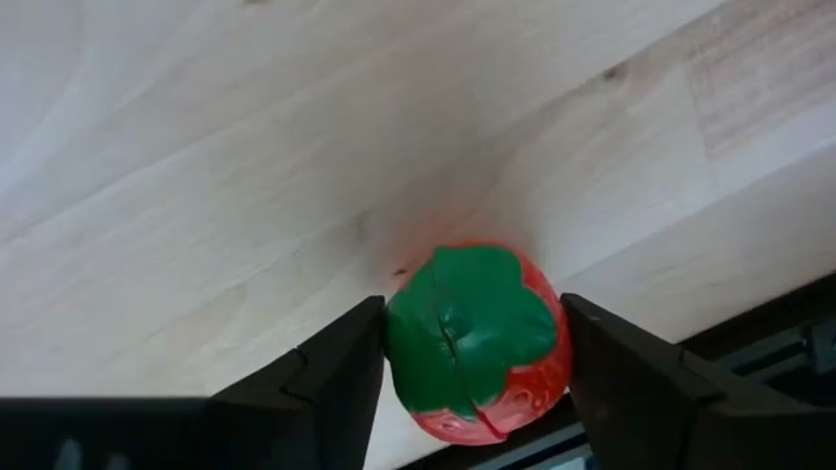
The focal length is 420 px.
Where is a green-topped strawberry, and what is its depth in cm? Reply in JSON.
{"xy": [477, 342], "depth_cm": 8.1}
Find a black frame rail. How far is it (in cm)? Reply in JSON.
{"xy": [784, 341], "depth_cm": 12.8}
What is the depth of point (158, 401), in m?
0.035
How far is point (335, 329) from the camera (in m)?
0.081
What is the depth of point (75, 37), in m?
0.081
